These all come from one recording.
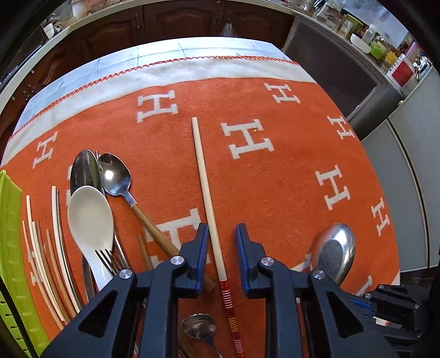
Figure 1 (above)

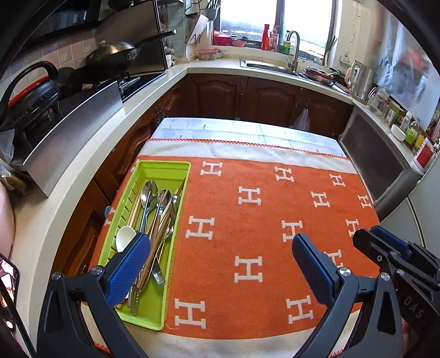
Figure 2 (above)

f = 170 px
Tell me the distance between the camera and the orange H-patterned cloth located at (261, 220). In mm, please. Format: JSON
{"result_mm": 309}
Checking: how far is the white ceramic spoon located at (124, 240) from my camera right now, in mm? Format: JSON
{"result_mm": 246}
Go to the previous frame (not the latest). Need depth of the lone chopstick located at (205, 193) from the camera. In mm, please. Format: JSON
{"result_mm": 138}
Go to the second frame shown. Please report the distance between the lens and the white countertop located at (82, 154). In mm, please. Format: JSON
{"result_mm": 272}
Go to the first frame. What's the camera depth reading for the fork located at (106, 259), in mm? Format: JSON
{"result_mm": 101}
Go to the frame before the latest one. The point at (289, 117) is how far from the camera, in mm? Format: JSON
{"result_mm": 189}
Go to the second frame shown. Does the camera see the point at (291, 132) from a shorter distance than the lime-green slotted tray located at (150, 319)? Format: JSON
{"result": false}
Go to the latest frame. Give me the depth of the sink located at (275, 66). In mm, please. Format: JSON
{"result_mm": 1054}
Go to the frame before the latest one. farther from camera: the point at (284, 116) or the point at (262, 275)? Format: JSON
{"result": "point at (284, 116)"}
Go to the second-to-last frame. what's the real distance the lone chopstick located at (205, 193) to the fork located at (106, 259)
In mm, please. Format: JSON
{"result_mm": 99}
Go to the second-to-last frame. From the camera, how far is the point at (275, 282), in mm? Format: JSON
{"result_mm": 62}
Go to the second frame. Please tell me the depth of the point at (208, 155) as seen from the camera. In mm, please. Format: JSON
{"result_mm": 420}
